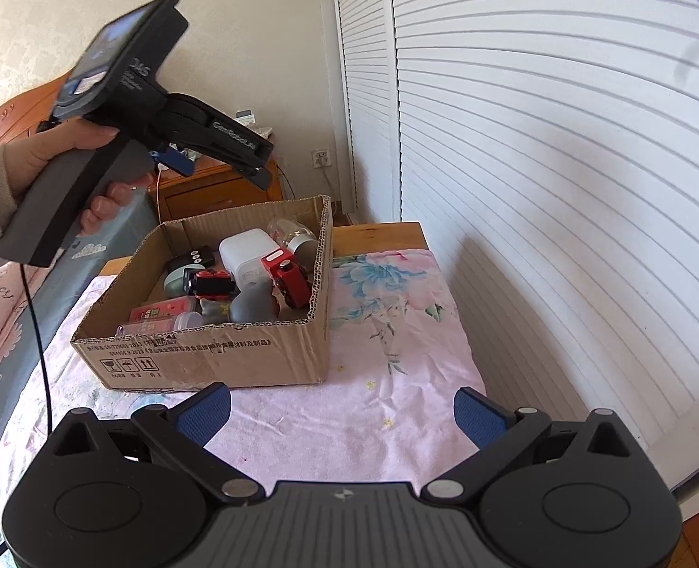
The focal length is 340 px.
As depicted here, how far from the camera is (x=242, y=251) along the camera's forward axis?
37.5 centimetres

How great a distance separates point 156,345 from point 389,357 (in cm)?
20.7

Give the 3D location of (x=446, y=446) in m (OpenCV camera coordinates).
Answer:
(0.074, 0.122, 0.234)

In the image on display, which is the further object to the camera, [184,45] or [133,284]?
[184,45]

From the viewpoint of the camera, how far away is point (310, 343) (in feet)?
0.86

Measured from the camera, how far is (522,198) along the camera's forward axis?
37.3cm

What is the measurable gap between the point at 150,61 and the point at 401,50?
0.61 m

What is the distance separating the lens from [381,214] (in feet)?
3.96

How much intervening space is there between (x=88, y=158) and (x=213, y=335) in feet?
0.53

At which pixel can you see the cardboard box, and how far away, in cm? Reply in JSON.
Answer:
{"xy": [206, 356], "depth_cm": 26.6}

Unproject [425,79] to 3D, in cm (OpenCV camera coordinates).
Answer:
(13.8, -37.1, 53.7)

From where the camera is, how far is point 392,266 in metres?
0.42

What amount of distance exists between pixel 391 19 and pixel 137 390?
797mm

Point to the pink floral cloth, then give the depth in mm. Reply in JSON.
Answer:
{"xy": [392, 341], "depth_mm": 326}

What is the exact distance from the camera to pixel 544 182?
0.33 m

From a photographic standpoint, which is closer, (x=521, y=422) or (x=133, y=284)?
(x=521, y=422)

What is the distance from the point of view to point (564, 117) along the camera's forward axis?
0.26m

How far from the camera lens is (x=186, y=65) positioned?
3.771ft

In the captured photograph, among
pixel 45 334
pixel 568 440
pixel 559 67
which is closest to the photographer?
pixel 568 440
